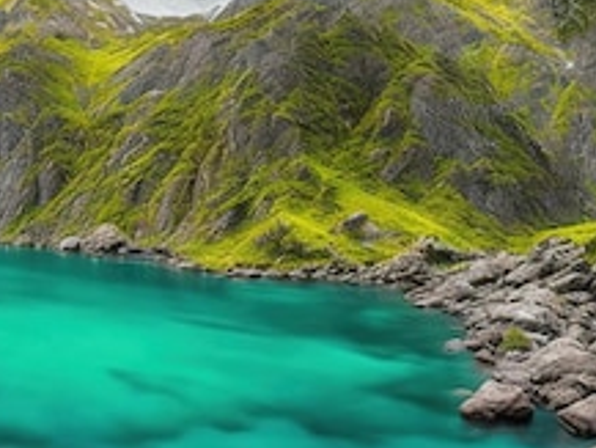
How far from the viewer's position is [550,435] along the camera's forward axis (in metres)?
25.2

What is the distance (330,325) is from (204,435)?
2379 cm

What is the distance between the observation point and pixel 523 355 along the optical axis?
36154 mm

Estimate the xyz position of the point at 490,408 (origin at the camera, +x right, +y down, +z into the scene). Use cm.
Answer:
(580, 550, 2695)

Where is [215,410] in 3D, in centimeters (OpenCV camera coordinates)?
(-262, 589, 2842)

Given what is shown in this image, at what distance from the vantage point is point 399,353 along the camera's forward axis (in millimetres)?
39938

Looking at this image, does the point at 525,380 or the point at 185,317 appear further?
the point at 185,317

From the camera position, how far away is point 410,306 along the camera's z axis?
186ft

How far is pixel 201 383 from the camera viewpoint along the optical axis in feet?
107

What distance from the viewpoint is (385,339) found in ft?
144

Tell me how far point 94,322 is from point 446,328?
1882 cm

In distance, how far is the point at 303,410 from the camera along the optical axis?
2884cm

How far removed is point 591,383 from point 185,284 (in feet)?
150

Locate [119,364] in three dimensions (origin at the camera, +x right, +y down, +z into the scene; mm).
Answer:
(-7215, 5604, 35962)

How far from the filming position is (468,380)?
109 feet

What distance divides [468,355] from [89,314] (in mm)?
23314

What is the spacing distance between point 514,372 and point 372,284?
37983 mm

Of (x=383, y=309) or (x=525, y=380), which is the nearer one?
(x=525, y=380)

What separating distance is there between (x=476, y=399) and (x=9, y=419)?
46.0 feet

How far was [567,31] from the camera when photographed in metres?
21.2
